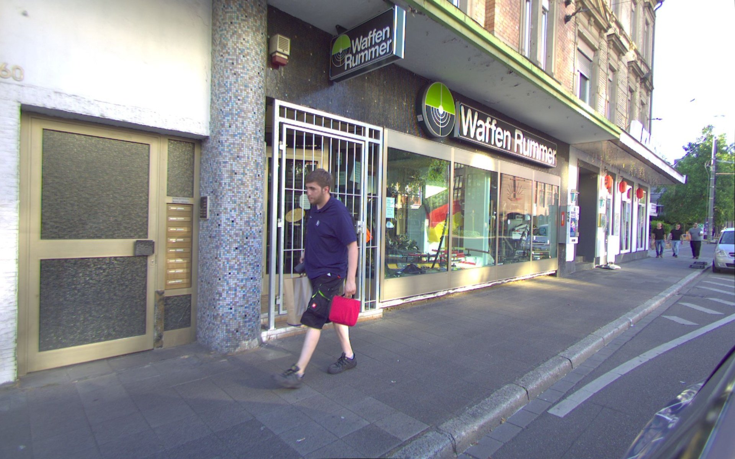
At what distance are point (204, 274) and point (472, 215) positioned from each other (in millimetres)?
5865

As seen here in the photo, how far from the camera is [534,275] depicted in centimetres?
989

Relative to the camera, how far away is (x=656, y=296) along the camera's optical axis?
25.8 feet

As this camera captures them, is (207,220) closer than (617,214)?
Yes

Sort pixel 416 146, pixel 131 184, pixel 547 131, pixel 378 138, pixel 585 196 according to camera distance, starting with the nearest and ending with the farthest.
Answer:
pixel 131 184, pixel 378 138, pixel 416 146, pixel 547 131, pixel 585 196

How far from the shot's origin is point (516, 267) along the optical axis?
858 cm

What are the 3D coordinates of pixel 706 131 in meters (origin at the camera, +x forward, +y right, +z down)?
(50.49, 45.71, -11.92)

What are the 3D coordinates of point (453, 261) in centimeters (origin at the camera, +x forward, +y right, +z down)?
(771, 184, 72)

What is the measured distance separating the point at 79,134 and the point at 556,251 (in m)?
10.7

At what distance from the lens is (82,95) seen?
3341 millimetres

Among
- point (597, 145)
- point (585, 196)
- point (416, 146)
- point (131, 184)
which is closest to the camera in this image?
point (131, 184)

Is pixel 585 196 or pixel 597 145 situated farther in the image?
pixel 585 196

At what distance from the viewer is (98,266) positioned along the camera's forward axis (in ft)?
12.1

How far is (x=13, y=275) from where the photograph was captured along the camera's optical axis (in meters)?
3.05

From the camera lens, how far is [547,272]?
1025 cm

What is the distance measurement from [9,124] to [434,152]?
5.29 m

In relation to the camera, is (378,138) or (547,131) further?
(547,131)

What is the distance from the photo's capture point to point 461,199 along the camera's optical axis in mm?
8716

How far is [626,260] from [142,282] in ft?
56.5

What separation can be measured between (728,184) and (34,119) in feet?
219

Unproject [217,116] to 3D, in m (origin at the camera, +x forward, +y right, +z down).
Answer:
(3.98, -1.52, -1.09)

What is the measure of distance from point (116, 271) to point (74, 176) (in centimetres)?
94

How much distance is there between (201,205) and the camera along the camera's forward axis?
426 cm
